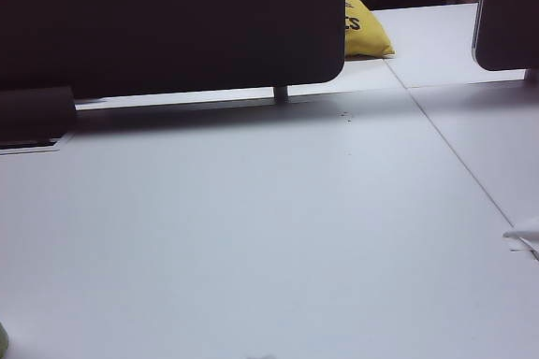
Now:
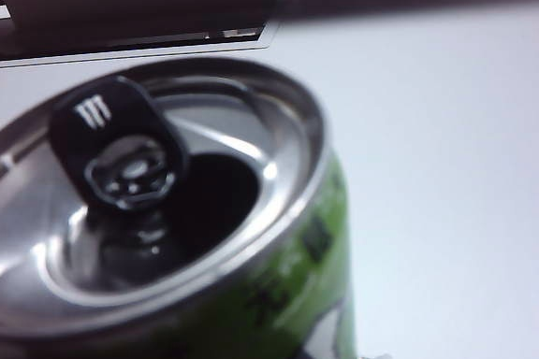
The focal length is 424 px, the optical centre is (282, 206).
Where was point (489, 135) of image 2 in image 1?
[163, 196]
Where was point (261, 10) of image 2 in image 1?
[62, 124]
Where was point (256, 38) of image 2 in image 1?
[53, 144]
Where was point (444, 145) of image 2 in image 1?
[137, 202]
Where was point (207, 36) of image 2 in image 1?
[14, 141]
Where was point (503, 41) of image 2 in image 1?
[202, 146]
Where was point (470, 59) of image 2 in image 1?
[178, 156]
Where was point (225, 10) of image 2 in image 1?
[35, 124]
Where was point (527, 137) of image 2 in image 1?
[182, 196]
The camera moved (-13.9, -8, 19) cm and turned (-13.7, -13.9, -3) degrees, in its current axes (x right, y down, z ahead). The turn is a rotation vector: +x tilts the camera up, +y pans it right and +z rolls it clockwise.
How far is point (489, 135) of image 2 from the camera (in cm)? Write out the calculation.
Same point in image 1: (163, 196)
Lens distortion: small
Without the rotation = (163, 196) rotated by (13.7, 13.9, 3) degrees = (270, 90)
Shift in x = 270 - 489 = -219 px
Pixels from centre = 270 - 282 = -12 px
Depth = (focal length × move right - pixels from centre × move ahead) / shift = (424 × (-13.9) - (-12) × 19) / (-219) = (-5893.6 - (-228)) / (-219) = -5665.6 / (-219) = 25.9 cm
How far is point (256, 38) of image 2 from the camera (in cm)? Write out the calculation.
Same point in image 1: (53, 144)
Lens distortion: small
Without the rotation = (53, 144) rotated by (13.7, 13.9, 3) degrees = (169, 36)
Shift in x = 169 - 256 = -87 px
Pixels from centre = 169 - 282 = -113 px
Depth = (focal length × move right - pixels from centre × move ahead) / shift = (424 × (-13.9) - (-113) × 19) / (-87) = (-5893.6 - (-2147)) / (-87) = -3746.6 / (-87) = 43.1 cm
